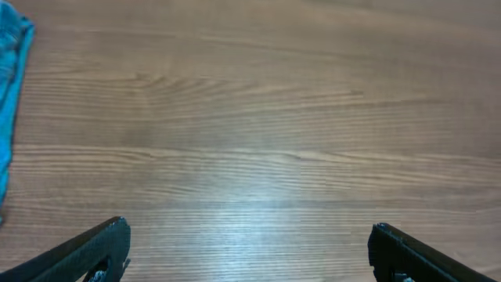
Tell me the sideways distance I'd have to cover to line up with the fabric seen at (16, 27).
My estimate is 30.9 centimetres to the left.
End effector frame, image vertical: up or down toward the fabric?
That's a move up.
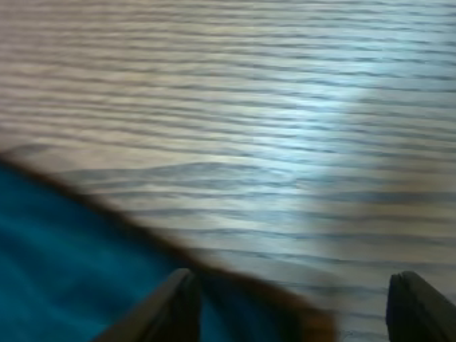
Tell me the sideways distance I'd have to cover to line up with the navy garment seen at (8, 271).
My estimate is 13.5 centimetres to the left.
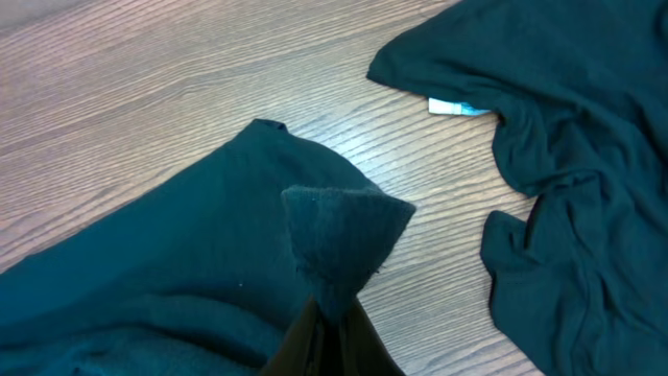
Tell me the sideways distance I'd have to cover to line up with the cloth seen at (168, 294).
My estimate is 17.4 centimetres to the left.
